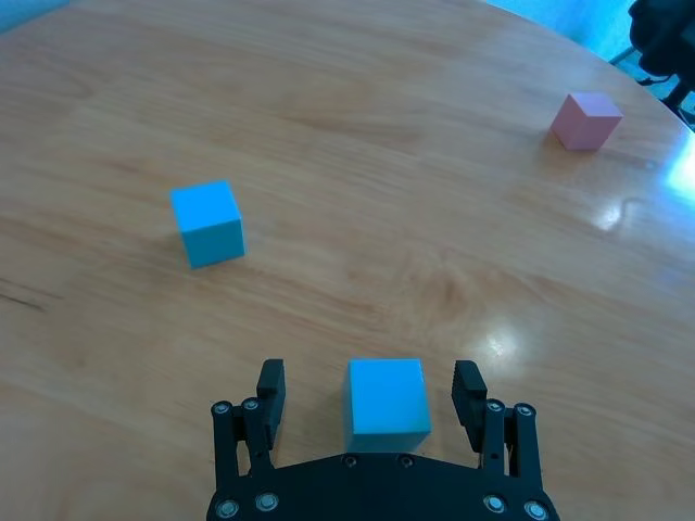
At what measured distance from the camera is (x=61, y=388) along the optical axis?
185 millimetres

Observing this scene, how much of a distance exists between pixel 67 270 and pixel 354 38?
321 mm

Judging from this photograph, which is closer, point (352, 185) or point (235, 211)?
point (235, 211)

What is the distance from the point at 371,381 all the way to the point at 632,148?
1.012 ft

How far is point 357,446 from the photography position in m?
0.17

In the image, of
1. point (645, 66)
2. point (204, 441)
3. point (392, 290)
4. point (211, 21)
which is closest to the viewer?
point (204, 441)

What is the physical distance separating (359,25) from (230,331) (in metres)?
0.35

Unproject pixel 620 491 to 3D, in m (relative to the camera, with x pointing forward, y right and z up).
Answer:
(0.181, 0.120, -0.097)

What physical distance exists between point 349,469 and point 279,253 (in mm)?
151

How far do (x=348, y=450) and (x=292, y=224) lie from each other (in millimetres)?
133

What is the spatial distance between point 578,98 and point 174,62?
319mm

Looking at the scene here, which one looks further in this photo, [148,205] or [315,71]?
[315,71]

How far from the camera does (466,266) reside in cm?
24.8

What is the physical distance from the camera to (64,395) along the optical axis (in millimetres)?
183

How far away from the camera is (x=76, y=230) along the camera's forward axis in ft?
0.78

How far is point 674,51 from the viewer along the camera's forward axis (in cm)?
125.7

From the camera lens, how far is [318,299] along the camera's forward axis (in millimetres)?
225

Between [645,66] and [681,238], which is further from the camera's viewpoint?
[645,66]

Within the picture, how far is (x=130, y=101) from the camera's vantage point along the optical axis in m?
0.31

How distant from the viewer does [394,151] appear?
0.30 m

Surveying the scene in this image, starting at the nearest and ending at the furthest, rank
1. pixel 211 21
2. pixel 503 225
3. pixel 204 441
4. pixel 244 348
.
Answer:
1. pixel 204 441
2. pixel 244 348
3. pixel 503 225
4. pixel 211 21

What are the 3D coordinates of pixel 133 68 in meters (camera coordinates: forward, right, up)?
(0.337, -0.167, 0.156)

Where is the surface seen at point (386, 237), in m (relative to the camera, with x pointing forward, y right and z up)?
(0.255, 0.026, 0.017)
